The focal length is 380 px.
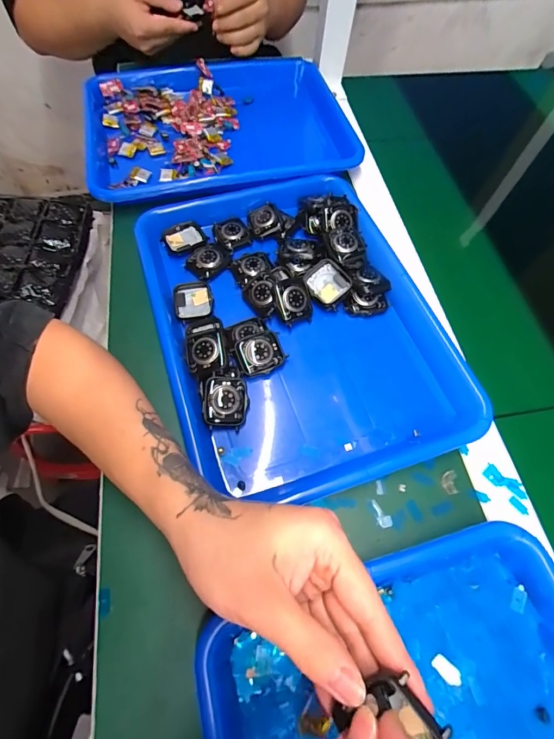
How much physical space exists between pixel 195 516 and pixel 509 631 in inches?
9.32

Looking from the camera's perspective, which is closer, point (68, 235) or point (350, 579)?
point (350, 579)

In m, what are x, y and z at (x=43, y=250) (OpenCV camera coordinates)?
(-0.335, -0.171, 0.519)

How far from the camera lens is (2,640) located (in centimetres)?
28.7

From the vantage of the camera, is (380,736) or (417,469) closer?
(380,736)

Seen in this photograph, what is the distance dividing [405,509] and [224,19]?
27.33 inches

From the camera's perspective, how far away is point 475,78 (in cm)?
62.4

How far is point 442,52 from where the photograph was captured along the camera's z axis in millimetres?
1083

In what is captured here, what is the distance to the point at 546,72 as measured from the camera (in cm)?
63.4

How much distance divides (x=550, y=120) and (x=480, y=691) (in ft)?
2.786

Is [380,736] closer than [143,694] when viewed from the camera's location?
Yes

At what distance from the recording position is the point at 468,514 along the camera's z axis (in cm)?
31.5

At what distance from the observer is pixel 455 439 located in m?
0.312

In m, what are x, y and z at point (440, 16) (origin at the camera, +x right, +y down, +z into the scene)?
(0.438, -0.950, 0.982)

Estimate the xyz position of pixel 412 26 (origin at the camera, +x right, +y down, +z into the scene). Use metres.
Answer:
(0.374, -0.952, 1.012)

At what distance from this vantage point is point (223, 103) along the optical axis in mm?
507

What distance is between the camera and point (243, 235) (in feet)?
1.357

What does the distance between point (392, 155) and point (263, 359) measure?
640 mm

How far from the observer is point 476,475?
328mm

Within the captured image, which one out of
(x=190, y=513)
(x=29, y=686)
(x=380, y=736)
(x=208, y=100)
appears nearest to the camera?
(x=380, y=736)

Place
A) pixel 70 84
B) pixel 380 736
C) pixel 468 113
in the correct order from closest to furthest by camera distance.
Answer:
pixel 380 736
pixel 468 113
pixel 70 84

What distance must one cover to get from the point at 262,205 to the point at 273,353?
19.7 centimetres

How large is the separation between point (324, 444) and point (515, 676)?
19.1 centimetres
